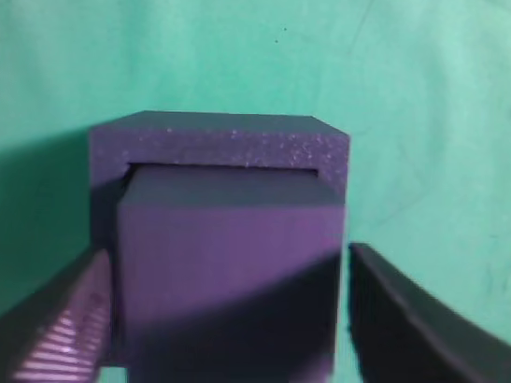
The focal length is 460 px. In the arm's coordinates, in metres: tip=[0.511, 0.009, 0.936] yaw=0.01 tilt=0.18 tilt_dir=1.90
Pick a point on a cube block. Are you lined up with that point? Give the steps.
Cube block: pixel (229, 244)
Going straight down, the gripper lands at: (226, 238)
Offset right in the picture ≈ 0.001 m
Offset up in the picture ≈ 0.007 m
Picture right, in the arm's axes = (cos(yaw), sin(yaw)) = (cos(0.01), sin(0.01)) = (1.000, 0.010)
Picture up, in the arm's axes = (-sin(yaw), cos(yaw)) = (-0.010, 1.000)
Move = offset right × picture right + offset up × picture up = 0.001 × (1.000, 0.010) + 0.007 × (-0.010, 1.000) = (0.001, 0.007) m
Target = tip + move = (0.511, 0.009) + (0.001, 0.007) = (0.512, 0.016) m
Length of the move = √(0.001² + 0.007²) = 0.007 m
Lined up (within 0.02 m)? 0.007 < 0.02, so yes
